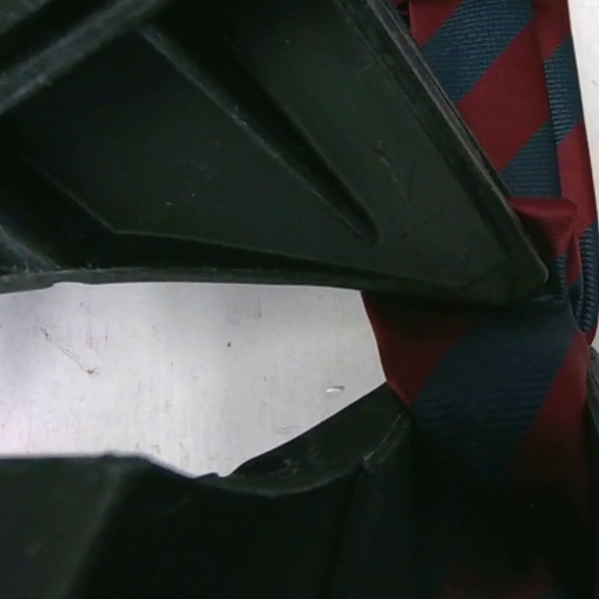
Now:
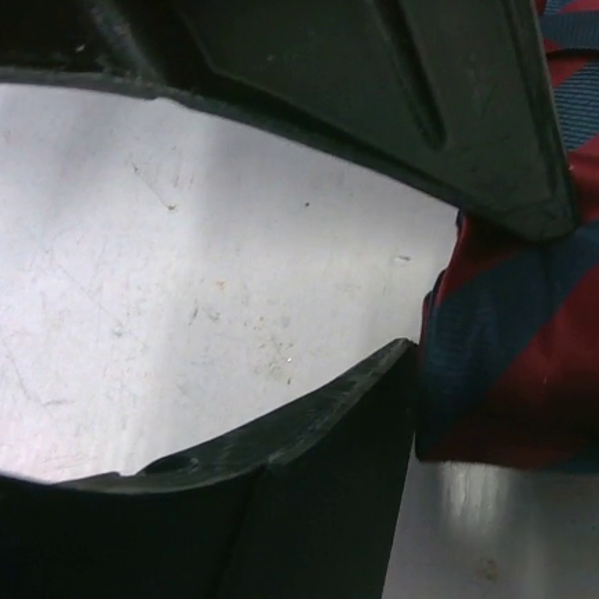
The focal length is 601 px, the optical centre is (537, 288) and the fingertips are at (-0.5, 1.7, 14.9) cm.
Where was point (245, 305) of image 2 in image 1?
[184, 464]
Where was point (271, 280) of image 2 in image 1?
[206, 434]
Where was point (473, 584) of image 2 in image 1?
out of view
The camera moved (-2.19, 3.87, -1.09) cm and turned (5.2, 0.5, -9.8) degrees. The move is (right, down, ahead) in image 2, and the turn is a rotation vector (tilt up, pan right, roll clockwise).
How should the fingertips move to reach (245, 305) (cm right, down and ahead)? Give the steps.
Same point in image 1: (184, 464)
Lens distortion: small
Without the rotation = (184, 464) rotated by (-5.2, -0.5, 9.8) degrees = (137, 460)
Disparity in y = 460 − 305 = 155 px
Pixels from centre = 460 − 288 = 172 px
Depth = (focal length × move down − pixels from centre × move ahead) ÷ disparity = (601 × 3.87 − 172 × (-1.09)) ÷ 155 = (2325.87 − (-187.48)) ÷ 155 = 2513.35 ÷ 155 = 16.2 cm
Right of the camera = (x − centre x) × depth ÷ focal length = (245 − 537) × 16.2 ÷ 601 = -7.9 cm
Down from the camera = (y − centre y) × depth ÷ focal length = (305 − 288) × 16.2 ÷ 601 = 0.5 cm
Offset = (right, down, depth) − fingertips = (-7.9, 0.5, 16.2) − (-0.5, 1.7, 14.9) = (-7.4, -1.2, 1.3) cm
Is that point where the fingertips would close? no
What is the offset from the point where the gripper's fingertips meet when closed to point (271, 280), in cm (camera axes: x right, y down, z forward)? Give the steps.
Same point in image 1: (206, 434)
Lens distortion: small
Without the rotation = (206, 434) rotated by (-5.2, -0.5, 9.8) degrees = (166, 433)
Disparity in y = 433 − 280 = 153 px
Pixels from centre = 433 − 288 = 145 px
Depth = (focal length × move down − pixels from centre × move ahead) ÷ disparity = (601 × 3.87 − 145 × (-1.09)) ÷ 153 = (2325.87 − (-158.05)) ÷ 153 = 2483.92 ÷ 153 = 16.2 cm
Right of the camera = (x − centre x) × depth ÷ focal length = (271 − 537) × 16.2 ÷ 601 = -7.2 cm
Down from the camera = (y − centre y) × depth ÷ focal length = (280 − 288) × 16.2 ÷ 601 = -0.2 cm
Offset = (right, down, depth) − fingertips = (-7.2, -0.2, 16.2) − (-0.5, 1.7, 14.9) = (-6.7, -1.9, 1.3) cm
Is that point where the fingertips would close? no
